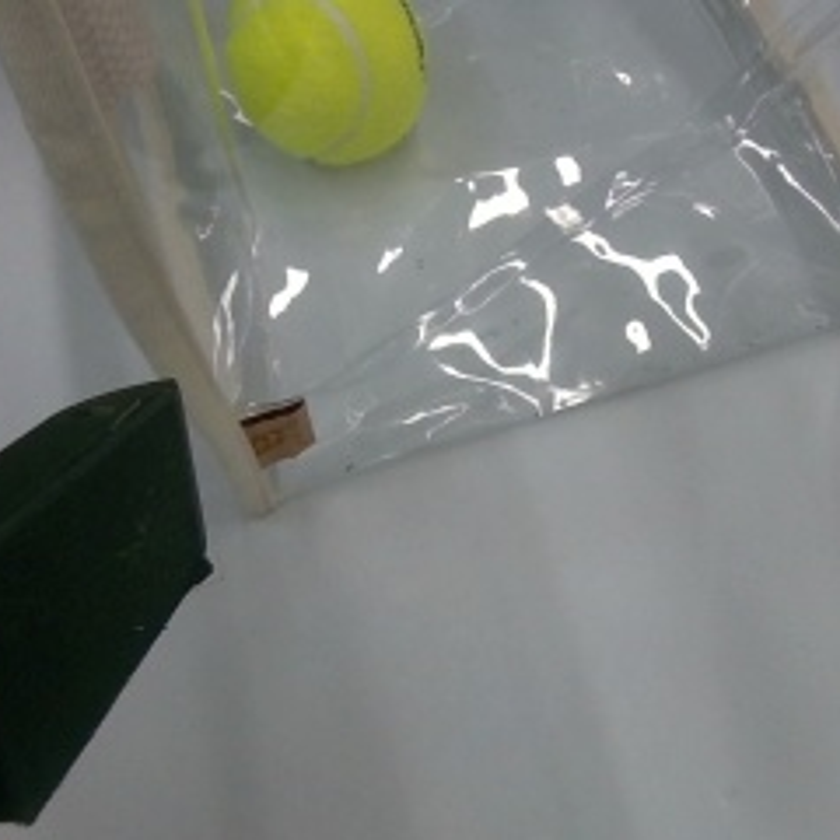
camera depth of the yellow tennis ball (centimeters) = 23.8
